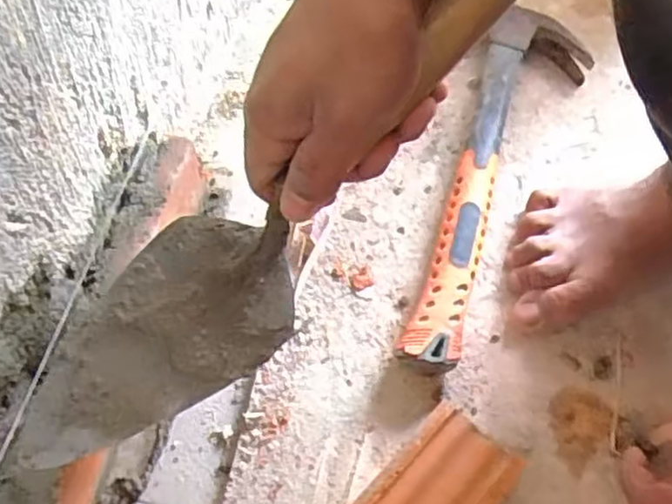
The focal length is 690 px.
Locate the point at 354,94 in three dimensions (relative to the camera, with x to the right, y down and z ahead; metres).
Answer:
(0.007, -0.061, 0.266)

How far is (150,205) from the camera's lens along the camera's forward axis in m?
0.41

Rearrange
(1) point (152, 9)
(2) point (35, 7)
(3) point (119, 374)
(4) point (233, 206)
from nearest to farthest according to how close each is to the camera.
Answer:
1. (2) point (35, 7)
2. (3) point (119, 374)
3. (1) point (152, 9)
4. (4) point (233, 206)

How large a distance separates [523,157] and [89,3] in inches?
12.55

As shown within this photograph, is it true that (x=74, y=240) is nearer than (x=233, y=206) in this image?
Yes

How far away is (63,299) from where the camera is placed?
13.95 inches

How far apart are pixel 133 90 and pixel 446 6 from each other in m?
0.20

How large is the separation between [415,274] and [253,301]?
0.14 m

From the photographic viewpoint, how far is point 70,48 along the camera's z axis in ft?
1.06

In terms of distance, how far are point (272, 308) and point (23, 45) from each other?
0.17m

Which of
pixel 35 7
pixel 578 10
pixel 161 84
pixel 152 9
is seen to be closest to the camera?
pixel 35 7

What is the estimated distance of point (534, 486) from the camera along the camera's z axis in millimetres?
406

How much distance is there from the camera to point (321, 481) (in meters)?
0.40

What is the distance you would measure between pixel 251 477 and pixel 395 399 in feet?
0.32

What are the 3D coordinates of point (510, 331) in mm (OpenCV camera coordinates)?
(112, 51, 443)

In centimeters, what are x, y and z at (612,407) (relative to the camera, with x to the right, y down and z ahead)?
(17.2, 9.7, 42.9)

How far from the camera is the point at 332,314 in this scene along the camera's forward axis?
1.471 feet

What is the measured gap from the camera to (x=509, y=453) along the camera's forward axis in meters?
0.41

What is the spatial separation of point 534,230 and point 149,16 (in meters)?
0.28

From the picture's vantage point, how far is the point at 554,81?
1.776 ft

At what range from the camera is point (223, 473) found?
0.41 m

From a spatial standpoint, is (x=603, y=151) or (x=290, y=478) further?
(x=603, y=151)

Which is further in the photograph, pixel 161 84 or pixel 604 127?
pixel 604 127
